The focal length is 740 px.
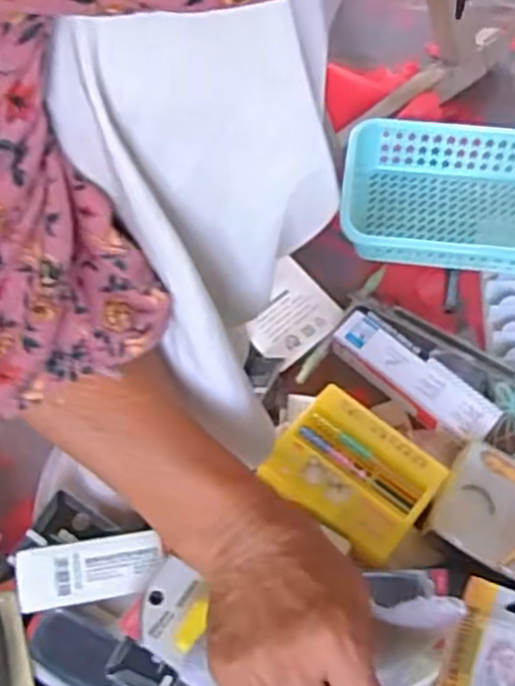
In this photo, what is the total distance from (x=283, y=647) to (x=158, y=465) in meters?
0.10

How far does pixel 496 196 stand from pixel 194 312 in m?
0.43

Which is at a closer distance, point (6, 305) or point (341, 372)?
point (6, 305)

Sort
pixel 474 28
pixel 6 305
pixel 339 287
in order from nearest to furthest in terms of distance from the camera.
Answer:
pixel 6 305 → pixel 339 287 → pixel 474 28

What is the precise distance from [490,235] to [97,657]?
464 mm

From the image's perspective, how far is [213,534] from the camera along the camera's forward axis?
35.0cm

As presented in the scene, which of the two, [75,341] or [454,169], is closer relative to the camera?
[75,341]

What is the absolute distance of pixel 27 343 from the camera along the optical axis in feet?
0.97

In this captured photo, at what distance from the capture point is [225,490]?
0.35 m

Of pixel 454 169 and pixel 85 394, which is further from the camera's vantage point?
pixel 454 169

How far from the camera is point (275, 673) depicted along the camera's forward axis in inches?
12.39

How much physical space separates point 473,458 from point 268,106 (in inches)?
14.47

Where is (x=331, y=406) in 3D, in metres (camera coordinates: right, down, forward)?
(0.056, 0.049, 0.543)

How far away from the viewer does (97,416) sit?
0.33 meters

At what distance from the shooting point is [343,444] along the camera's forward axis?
527mm

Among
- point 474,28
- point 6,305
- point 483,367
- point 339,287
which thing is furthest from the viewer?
point 474,28

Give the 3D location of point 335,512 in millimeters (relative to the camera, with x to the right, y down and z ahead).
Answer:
(54, 117, 493)

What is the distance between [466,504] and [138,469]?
29.9cm

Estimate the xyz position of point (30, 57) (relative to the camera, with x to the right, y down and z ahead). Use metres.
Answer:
(-0.060, -0.076, 0.213)

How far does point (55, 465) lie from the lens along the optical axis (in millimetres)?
561

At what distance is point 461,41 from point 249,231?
503 mm

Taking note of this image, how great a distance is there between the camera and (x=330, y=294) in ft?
2.08

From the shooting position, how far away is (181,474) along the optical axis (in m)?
0.34
